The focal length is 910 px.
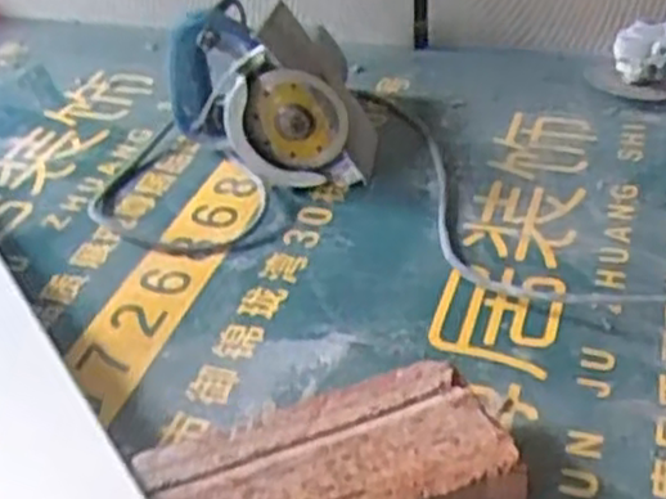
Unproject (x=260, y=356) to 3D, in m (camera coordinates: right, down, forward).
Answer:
(-0.054, 0.081, 0.689)

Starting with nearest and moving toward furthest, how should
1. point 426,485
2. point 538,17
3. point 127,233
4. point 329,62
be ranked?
point 426,485, point 127,233, point 329,62, point 538,17

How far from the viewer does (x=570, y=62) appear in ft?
3.247

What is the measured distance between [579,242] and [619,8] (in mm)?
398

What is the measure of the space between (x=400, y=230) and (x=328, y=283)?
0.289 ft

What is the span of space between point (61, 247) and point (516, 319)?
40.5cm

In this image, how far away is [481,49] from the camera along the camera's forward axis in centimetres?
103.4

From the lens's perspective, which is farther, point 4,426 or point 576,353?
point 576,353

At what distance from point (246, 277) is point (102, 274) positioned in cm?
12.5

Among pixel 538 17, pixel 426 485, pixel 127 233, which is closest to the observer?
pixel 426 485

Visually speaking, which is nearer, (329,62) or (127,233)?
(127,233)

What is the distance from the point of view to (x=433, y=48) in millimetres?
1074

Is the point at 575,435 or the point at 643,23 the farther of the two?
the point at 643,23

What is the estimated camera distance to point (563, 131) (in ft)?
2.989

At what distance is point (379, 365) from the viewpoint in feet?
2.195

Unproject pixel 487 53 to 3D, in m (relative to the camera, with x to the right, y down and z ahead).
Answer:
(0.176, -0.222, 1.029)

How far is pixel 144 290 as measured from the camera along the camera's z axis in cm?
75.2

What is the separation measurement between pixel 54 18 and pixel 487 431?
2.936 feet

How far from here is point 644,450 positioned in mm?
588

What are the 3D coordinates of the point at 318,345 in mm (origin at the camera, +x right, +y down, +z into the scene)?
(-11, 72, 691)

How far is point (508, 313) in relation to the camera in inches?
27.49

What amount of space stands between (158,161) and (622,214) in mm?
446

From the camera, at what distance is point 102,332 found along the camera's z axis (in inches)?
28.05
